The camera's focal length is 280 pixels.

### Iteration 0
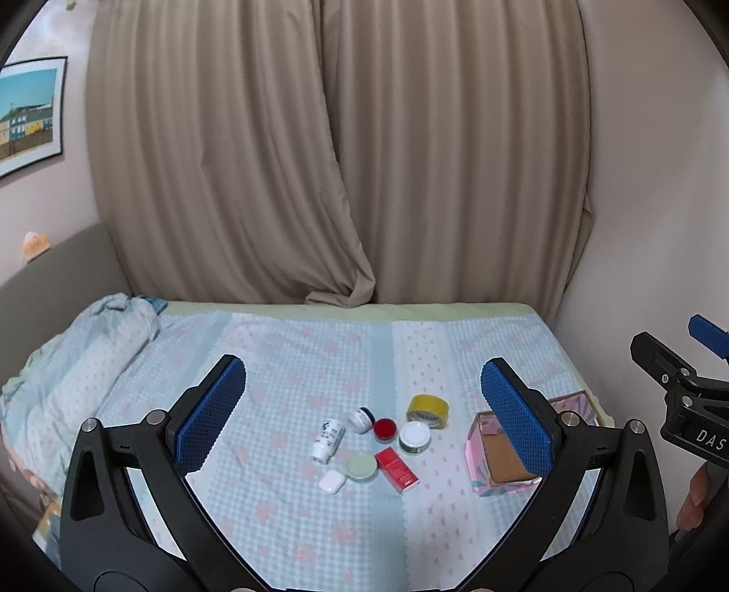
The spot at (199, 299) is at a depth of 43 inches.
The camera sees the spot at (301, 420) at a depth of 24 inches.
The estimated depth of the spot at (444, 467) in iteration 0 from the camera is 19 inches.

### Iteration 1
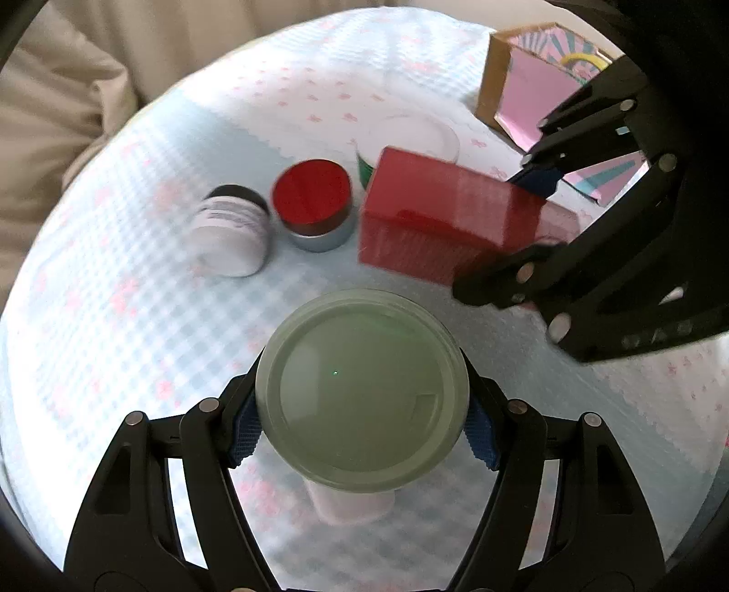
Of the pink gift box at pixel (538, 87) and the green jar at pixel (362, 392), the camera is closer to the green jar.

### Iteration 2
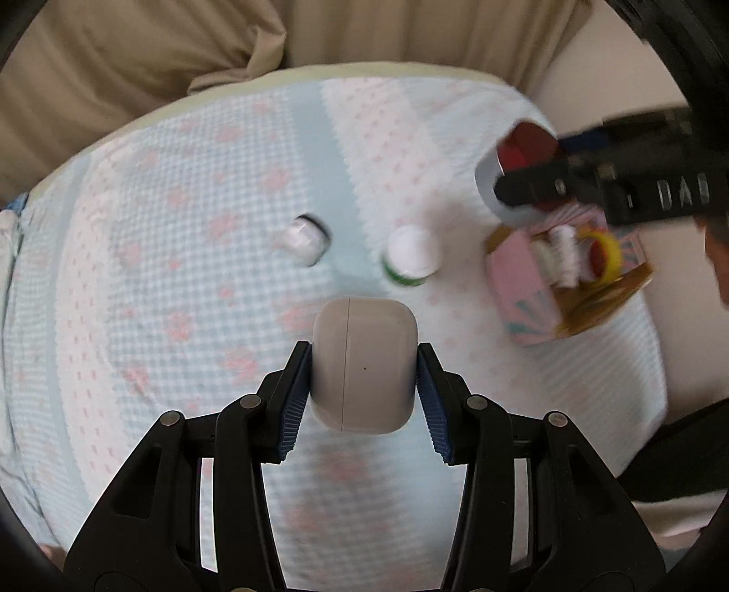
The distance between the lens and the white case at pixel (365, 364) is 4 inches.
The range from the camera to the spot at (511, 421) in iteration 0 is 3 inches.
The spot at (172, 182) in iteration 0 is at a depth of 34 inches.
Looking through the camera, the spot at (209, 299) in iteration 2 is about 13 inches away.
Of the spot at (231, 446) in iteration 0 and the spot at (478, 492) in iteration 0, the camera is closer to the spot at (478, 492) in iteration 0.
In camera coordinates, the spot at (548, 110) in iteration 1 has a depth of 7 inches.
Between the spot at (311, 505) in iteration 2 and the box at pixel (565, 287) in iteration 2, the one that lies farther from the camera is the box at pixel (565, 287) in iteration 2.
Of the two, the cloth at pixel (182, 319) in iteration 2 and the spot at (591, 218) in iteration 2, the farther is the spot at (591, 218) in iteration 2.
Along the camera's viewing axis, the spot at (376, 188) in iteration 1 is 4 inches out.
